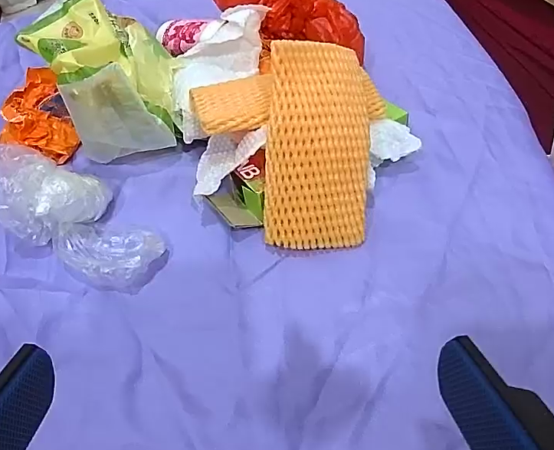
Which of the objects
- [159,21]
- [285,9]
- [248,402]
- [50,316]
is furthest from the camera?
[159,21]

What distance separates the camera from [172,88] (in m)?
0.355

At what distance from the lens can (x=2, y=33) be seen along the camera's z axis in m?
0.582

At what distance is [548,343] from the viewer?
26.0cm

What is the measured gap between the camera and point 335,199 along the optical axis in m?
0.302

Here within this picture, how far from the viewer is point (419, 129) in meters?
0.388

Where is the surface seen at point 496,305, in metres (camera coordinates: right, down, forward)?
(0.143, 0.053, 0.280)

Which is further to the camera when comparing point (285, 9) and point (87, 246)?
point (285, 9)

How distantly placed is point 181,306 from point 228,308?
3.0 centimetres

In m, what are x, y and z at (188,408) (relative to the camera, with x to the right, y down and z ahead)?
(-0.048, 0.103, 0.248)

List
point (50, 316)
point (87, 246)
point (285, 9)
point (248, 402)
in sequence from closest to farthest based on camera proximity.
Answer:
point (248, 402), point (50, 316), point (87, 246), point (285, 9)

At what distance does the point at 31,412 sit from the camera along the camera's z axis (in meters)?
0.090

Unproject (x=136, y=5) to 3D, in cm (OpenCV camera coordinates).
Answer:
(-18.9, -29.8, 57.2)

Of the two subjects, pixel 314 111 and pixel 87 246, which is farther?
pixel 87 246

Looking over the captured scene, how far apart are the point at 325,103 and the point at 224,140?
0.086 metres

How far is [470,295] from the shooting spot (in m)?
0.286

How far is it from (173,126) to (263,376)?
0.201 metres

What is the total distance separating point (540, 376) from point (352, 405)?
0.396 ft

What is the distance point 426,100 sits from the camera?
0.416 metres

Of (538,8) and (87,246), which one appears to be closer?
(87,246)

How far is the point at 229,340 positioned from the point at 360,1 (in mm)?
473

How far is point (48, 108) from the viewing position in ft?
1.352

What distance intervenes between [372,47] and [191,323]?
35.4 cm
